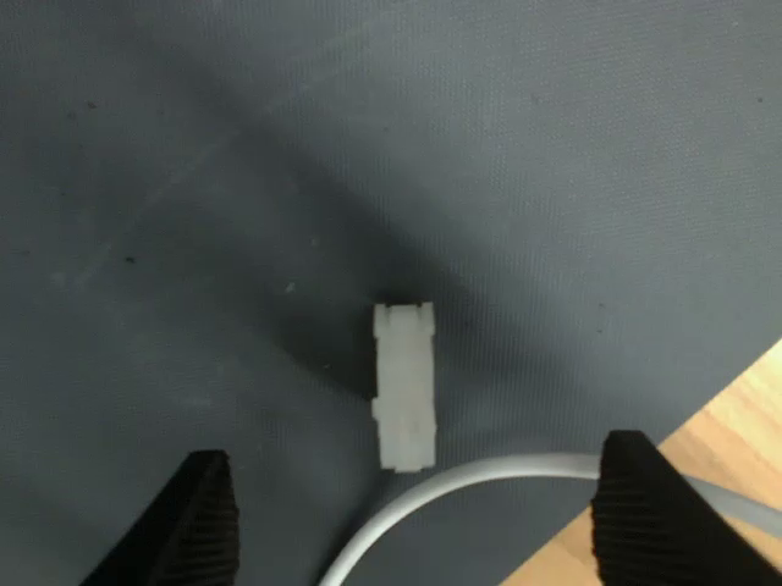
the white terminal at x=403, y=408 span across: 10 millimeters
lens-to-white terminal at x=403, y=408 distance: 141 millimeters
